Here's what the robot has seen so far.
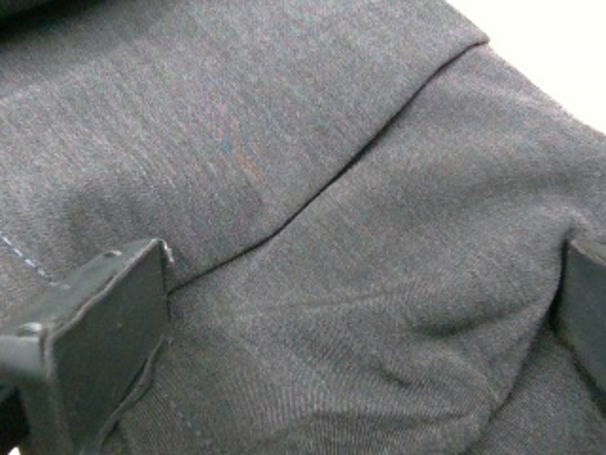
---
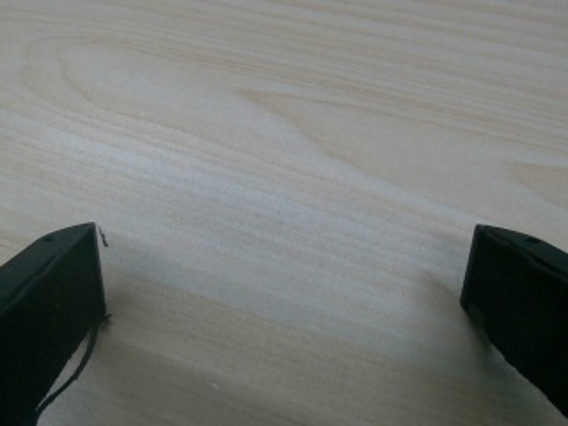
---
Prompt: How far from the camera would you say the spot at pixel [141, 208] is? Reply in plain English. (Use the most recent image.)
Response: Roughly 0.110 m from the viewpoint.

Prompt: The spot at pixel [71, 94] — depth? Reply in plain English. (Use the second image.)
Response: It's roughly 0.127 m from the lens.

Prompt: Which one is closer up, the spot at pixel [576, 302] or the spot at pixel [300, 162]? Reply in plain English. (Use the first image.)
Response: The spot at pixel [576, 302], I think.

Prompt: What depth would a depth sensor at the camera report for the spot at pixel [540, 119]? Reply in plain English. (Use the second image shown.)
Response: Close to 0.136 m.

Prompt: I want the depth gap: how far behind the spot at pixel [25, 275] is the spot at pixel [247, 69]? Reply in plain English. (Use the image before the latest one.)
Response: Roughly 0.032 m.

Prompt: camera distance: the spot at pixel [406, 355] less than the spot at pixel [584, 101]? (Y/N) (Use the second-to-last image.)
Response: Y

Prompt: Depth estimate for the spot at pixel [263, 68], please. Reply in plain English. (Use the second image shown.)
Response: Its depth is about 0.138 m.

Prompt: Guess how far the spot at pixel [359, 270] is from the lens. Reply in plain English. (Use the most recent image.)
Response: I'd estimate 0.107 m.

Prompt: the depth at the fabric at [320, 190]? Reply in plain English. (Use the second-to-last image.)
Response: Maybe 0.106 m.

